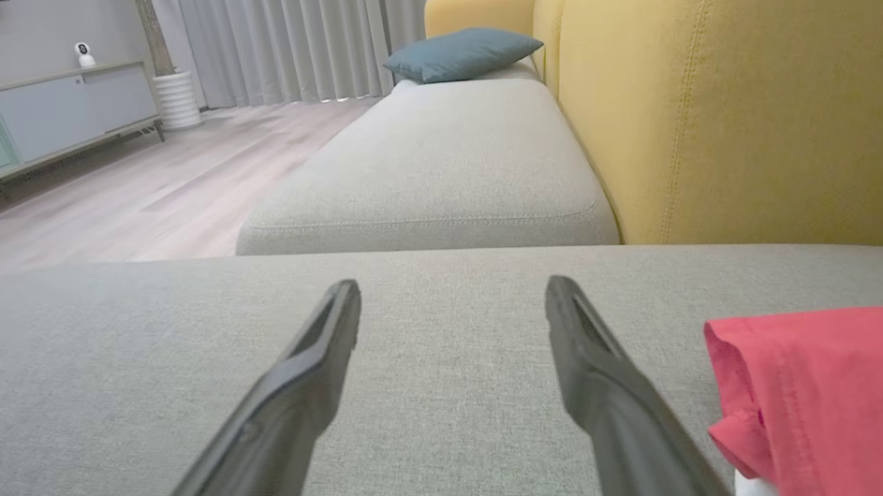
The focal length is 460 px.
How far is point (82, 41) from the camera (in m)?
2.74
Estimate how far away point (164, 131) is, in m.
3.21
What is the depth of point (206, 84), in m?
3.93
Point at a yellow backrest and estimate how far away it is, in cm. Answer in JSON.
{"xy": [772, 33], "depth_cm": 42.6}
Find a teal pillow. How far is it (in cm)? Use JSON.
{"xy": [456, 56], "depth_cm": 161.5}
